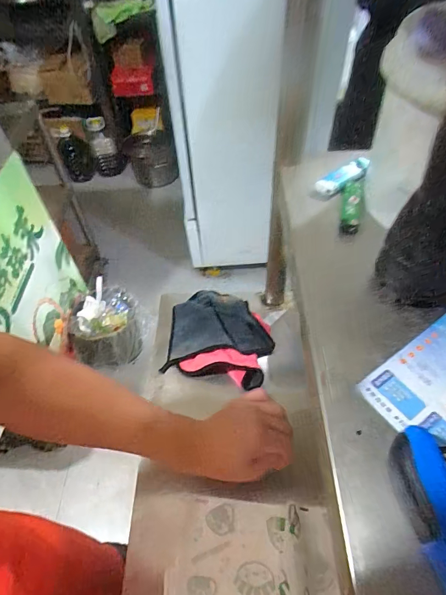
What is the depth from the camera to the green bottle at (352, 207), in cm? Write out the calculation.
Edges: (353, 181), (350, 235)
Physical size across the view: about 6.0 cm
Apparent size = sqrt((353 - 350)^2 + (235 - 181)^2) = 54 px
Focal length: about 360 px
Distance from the camera = focal length * physical size / apparent size = 360 * 6.0 / 54 = 40.0 cm
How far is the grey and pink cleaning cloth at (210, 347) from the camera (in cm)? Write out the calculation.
Edges: (171, 326), (274, 348)
Physical size across the view: about 18.8 cm
Apparent size = sqrt((274 - 171)^2 + (348 - 326)^2) = 105 px
Distance from the camera = focal length * physical size / apparent size = 360 * 18.8 / 105 = 64.5 cm
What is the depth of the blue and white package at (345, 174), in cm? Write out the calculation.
Edges: (317, 193), (369, 160)
Physical size across the view: about 7.3 cm
Apparent size = sqrt((369 - 317)^2 + (193 - 160)^2) = 62 px
Distance from the camera = focal length * physical size / apparent size = 360 * 7.3 / 62 = 42.4 cm
